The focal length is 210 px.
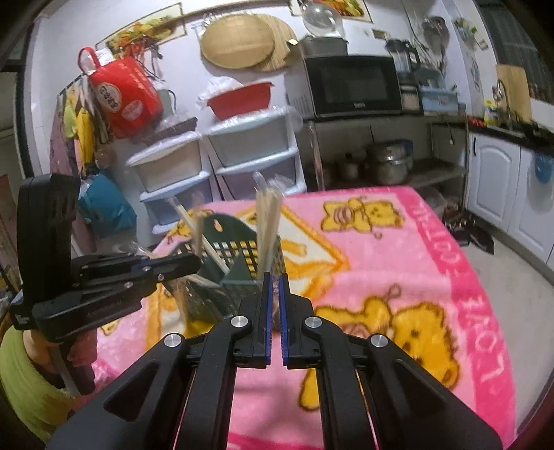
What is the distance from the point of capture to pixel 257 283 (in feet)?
0.763

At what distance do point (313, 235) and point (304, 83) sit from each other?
63.7 centimetres

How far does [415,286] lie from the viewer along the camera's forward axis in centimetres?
27.0

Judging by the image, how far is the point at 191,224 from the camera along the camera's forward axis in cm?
29.2

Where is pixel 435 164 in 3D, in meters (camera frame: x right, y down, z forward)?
(1.115, -0.433, 1.116)

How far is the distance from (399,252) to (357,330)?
0.621 ft

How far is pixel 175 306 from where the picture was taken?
0.363 m

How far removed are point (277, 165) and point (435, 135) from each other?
1.338 meters

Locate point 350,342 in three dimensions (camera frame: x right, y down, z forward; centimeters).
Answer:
(3.0, 4.6, 7.2)

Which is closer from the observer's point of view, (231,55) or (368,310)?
(368,310)

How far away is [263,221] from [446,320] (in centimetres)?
29.7

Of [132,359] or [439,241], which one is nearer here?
[132,359]

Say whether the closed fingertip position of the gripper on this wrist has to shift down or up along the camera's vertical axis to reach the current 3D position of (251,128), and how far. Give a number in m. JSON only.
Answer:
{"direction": "up", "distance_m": 0.392}

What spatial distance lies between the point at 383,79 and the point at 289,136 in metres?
0.478

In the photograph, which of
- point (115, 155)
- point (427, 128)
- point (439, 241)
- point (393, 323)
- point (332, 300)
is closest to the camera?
point (393, 323)

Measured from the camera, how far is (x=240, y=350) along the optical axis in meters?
0.069

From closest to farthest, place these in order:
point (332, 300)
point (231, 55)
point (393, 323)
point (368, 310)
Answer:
point (393, 323) < point (368, 310) < point (332, 300) < point (231, 55)

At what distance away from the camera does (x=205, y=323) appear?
317mm

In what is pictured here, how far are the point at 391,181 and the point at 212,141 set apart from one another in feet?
2.733

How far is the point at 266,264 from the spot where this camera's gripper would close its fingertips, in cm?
13.2

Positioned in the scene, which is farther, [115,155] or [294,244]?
[115,155]

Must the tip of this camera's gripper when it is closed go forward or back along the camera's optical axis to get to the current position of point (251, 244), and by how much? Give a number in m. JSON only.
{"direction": "forward", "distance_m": 0.165}

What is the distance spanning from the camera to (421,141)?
1.225 m

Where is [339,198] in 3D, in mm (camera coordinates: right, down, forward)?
(194, -87, 618)

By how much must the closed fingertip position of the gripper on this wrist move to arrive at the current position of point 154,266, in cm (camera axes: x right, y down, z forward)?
(-9.7, -0.6, 1.9)

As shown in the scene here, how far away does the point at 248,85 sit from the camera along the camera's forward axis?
0.651m

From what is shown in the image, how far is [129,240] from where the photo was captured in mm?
1071
